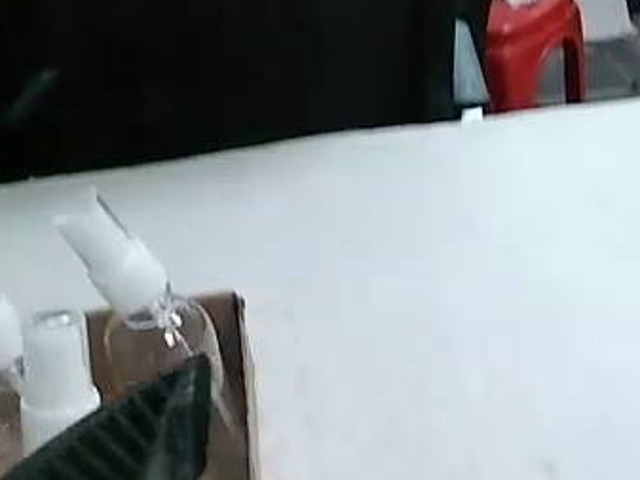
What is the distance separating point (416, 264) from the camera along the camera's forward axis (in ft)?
1.508

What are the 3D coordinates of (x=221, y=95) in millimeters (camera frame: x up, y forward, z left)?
(114, 672, 78)

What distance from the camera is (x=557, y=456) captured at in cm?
35.8

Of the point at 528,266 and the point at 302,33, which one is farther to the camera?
the point at 302,33

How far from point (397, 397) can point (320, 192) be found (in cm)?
16.8

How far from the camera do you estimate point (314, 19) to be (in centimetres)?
64.4

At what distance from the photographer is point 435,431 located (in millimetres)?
373

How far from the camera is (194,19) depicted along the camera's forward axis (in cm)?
62.8

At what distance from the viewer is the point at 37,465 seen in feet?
0.324

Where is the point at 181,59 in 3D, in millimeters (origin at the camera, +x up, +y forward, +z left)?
(138, 650, 106)

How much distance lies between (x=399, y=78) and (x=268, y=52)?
10.7 cm

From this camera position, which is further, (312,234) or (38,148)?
(38,148)

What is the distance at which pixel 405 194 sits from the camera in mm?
509

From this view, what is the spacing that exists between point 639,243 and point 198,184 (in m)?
0.259

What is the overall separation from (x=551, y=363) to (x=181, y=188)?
10.06 inches

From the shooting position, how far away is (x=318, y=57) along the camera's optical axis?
26.23 inches

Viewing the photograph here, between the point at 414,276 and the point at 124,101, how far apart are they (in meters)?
0.322

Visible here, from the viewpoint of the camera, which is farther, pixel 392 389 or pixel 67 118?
pixel 67 118

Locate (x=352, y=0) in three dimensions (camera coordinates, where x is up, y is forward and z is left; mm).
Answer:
(178, 641, -24)

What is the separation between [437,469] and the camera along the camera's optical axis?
358 mm

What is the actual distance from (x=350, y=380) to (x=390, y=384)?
19 millimetres
